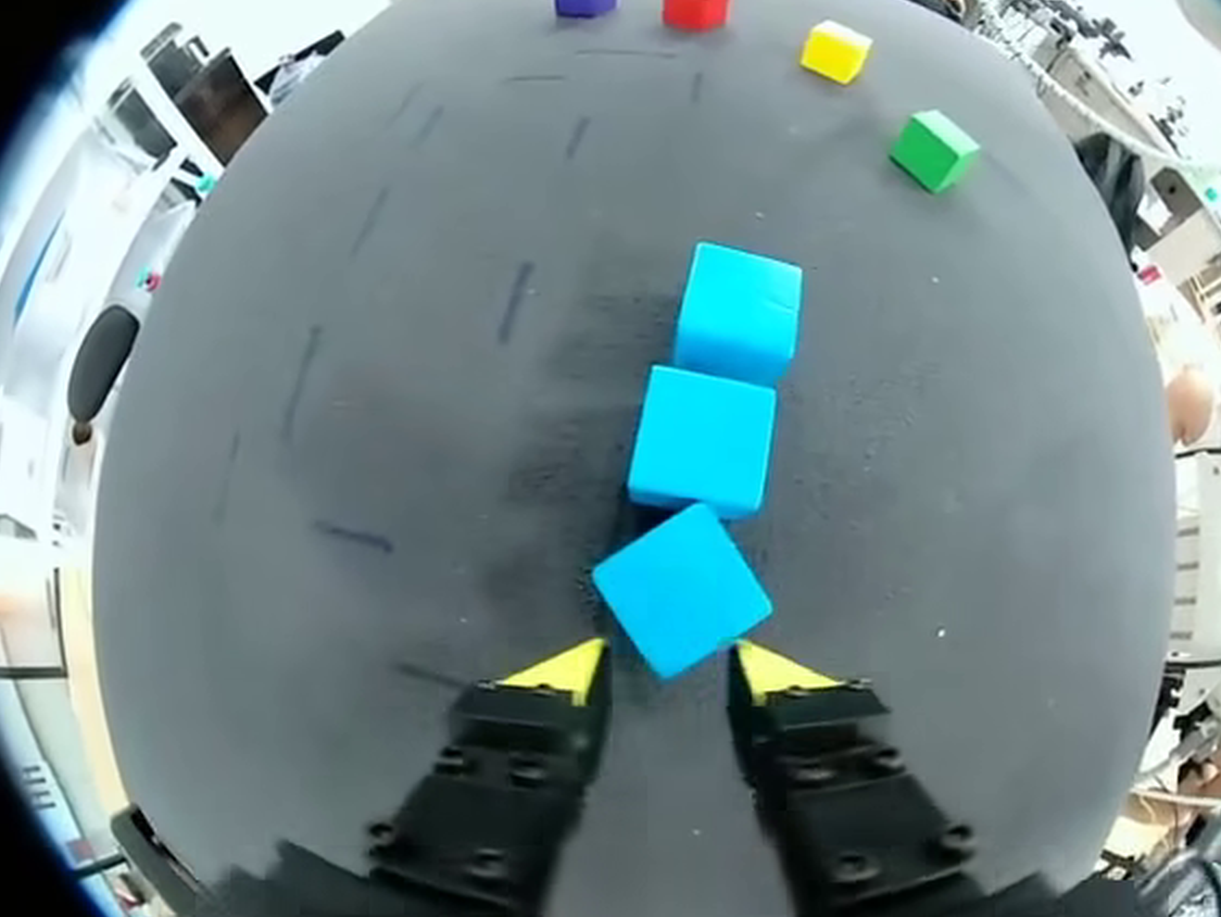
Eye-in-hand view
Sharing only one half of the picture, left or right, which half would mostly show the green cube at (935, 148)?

Right.

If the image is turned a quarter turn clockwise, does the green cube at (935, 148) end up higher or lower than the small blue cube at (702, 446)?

Lower.

